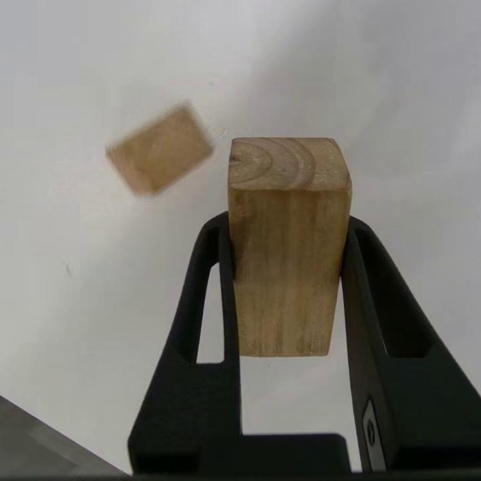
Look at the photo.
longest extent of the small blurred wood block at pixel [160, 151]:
0.05 m
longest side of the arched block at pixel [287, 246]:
0.06 m
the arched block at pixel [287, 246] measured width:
0.03 m
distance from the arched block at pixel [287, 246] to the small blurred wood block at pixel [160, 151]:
0.11 m
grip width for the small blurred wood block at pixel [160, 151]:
0.03 m
